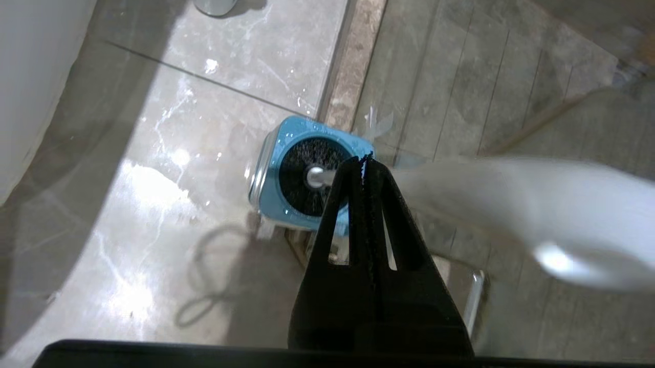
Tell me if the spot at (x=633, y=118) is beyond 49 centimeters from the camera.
Yes.
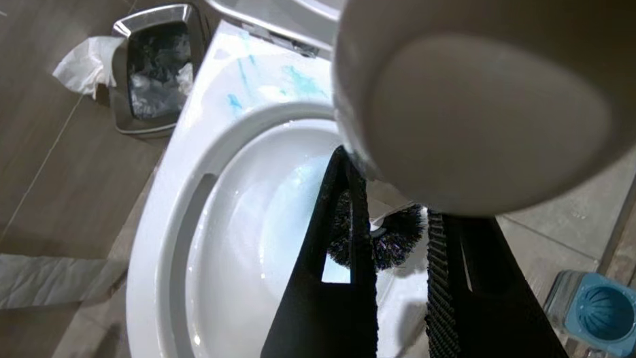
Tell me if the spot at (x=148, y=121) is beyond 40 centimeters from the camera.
Yes.
